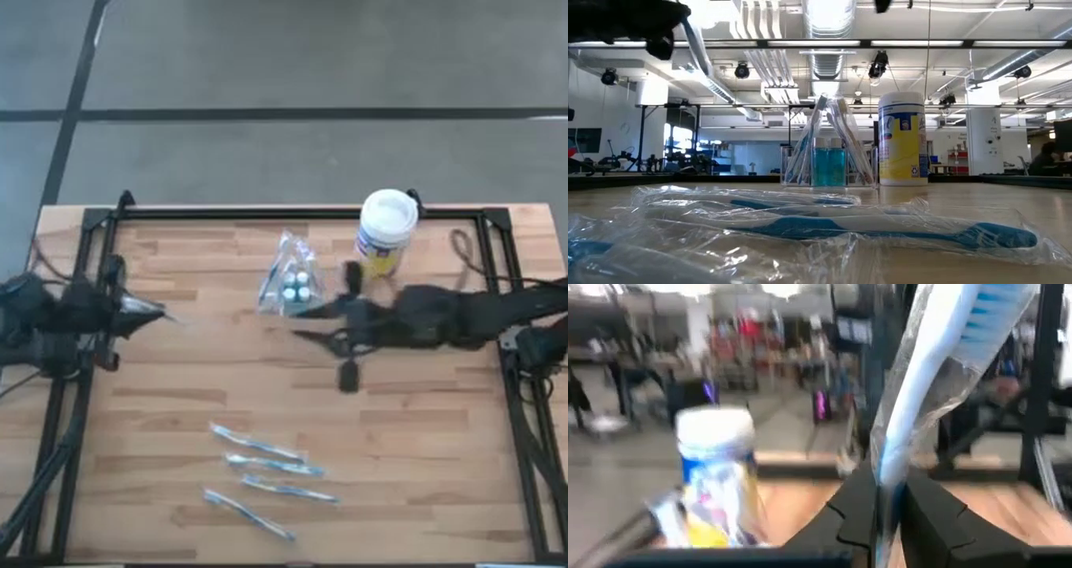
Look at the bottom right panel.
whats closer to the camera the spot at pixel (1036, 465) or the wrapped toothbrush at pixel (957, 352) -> The wrapped toothbrush at pixel (957, 352)
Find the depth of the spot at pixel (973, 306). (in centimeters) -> 7.4 centimeters
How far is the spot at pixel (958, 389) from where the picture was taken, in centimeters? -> 8.6 centimeters
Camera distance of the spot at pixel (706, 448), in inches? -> 19.9 inches
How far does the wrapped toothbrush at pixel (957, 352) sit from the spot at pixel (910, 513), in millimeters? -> 41 millimeters
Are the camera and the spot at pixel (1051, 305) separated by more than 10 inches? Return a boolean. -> True
